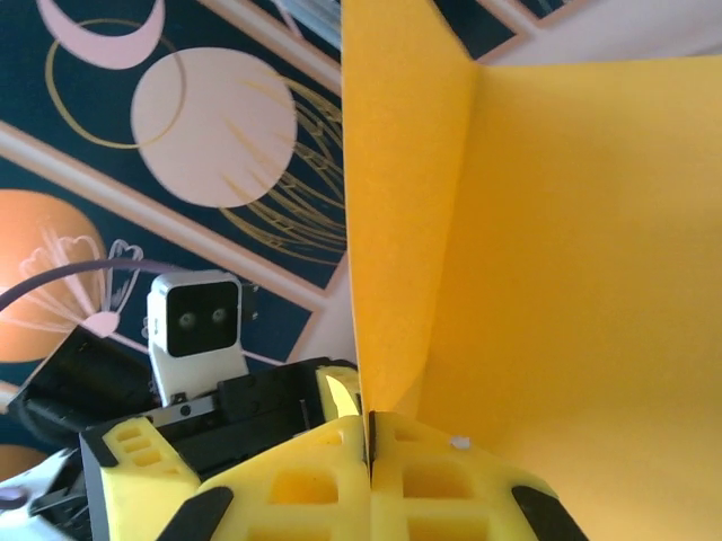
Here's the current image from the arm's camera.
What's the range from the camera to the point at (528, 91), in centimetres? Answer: 14.1
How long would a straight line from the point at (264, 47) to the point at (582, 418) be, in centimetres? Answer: 76.5
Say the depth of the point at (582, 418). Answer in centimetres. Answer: 11.8
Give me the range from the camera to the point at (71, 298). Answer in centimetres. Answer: 67.2
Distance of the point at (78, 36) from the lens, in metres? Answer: 0.648
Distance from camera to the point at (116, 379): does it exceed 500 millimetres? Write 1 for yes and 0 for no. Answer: 0
